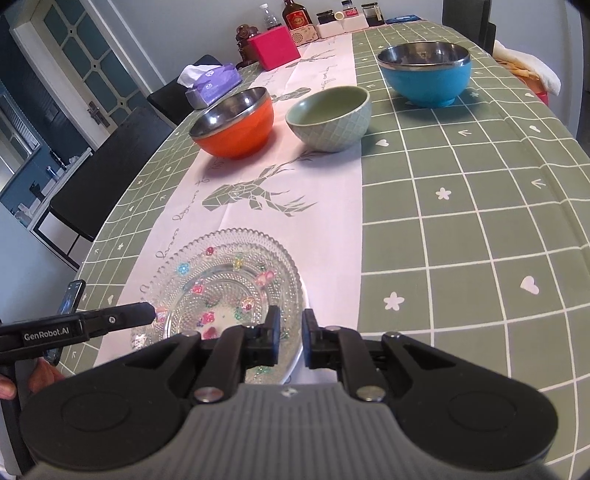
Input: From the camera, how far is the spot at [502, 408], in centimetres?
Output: approximately 4.1cm
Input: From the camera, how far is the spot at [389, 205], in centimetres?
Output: approximately 22.3cm
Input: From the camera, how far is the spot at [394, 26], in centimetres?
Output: approximately 65.7cm
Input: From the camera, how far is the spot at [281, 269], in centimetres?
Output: approximately 16.3cm
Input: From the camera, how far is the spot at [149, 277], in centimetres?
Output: approximately 30.2cm
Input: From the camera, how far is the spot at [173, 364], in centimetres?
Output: approximately 6.5cm
